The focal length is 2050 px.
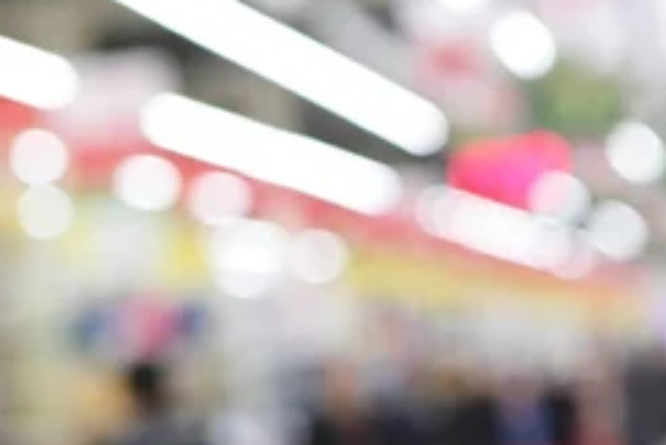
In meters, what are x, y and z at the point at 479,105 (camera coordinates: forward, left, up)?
(15.08, -1.08, 0.87)

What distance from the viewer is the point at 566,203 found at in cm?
2708

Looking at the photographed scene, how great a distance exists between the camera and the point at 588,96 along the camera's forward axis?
14739mm

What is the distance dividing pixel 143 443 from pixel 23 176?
1243cm

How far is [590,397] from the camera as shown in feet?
74.8

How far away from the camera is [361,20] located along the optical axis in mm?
18749

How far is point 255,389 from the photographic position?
97.4 ft

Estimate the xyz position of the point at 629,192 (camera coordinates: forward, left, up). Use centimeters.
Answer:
(2613, -380, 39)

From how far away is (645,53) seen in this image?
14215mm

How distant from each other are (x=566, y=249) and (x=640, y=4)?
25.2 m

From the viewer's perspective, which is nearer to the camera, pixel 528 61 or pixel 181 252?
pixel 528 61

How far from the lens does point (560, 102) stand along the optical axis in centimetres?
1507

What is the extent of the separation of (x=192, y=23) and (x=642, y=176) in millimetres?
12289

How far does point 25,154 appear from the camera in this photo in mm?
18523

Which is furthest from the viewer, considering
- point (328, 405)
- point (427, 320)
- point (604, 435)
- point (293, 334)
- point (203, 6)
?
point (427, 320)

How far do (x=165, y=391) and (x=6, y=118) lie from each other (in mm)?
8494

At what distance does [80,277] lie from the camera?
22.3 m

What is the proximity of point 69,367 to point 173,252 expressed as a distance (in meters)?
2.31

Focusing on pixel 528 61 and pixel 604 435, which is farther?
pixel 604 435

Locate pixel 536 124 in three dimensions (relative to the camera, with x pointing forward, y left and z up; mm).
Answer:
(15502, -1543, 747)

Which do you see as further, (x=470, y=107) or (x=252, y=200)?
(x=252, y=200)

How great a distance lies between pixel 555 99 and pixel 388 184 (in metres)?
11.2

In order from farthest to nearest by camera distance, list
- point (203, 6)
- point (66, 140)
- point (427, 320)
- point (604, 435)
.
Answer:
point (427, 320)
point (604, 435)
point (66, 140)
point (203, 6)
